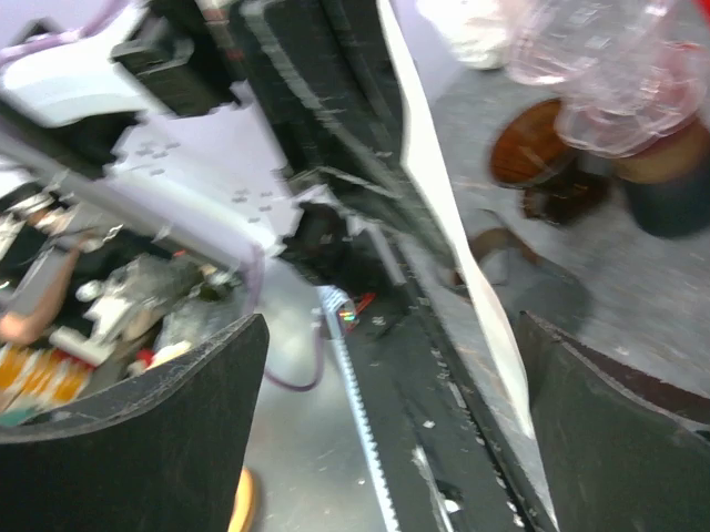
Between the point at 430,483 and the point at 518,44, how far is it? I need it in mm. 377 millimetres
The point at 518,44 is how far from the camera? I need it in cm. 31.6 centimetres
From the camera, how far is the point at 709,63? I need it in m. 0.431 metres
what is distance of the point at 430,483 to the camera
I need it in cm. 43.9 centimetres
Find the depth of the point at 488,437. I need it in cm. 42.3 centimetres
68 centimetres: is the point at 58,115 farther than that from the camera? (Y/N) N
